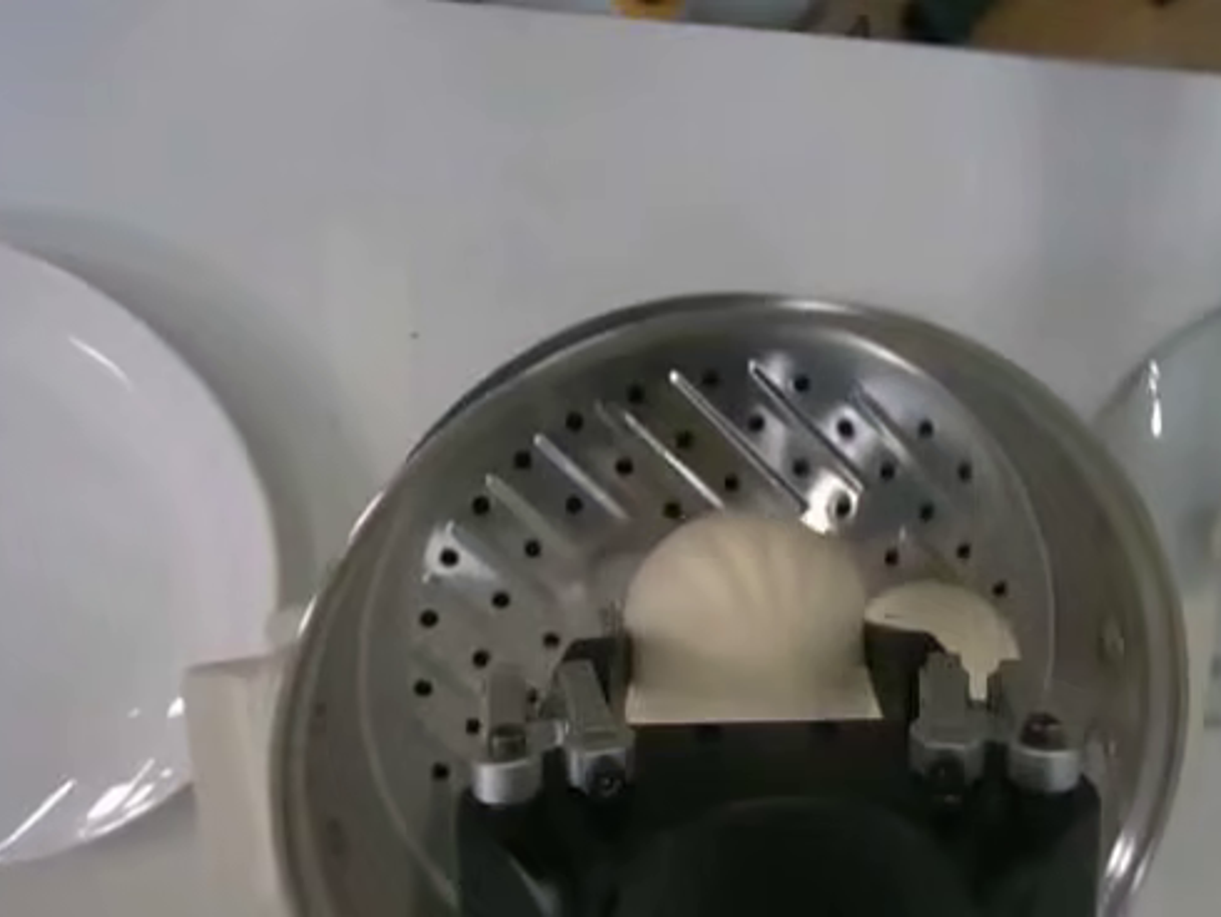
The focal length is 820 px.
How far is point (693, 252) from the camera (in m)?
0.44
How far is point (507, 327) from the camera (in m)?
0.43
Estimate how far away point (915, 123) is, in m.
0.45
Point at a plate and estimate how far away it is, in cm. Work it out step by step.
Location: (103, 549)
Edge pixels: (102, 297), (102, 833)
Span in the image = 833 - 297 = 536 px
True span ≈ 27.3 cm
Depth = focal length * true span / span in the image = 820 * 27.3 / 536 = 41.8 cm
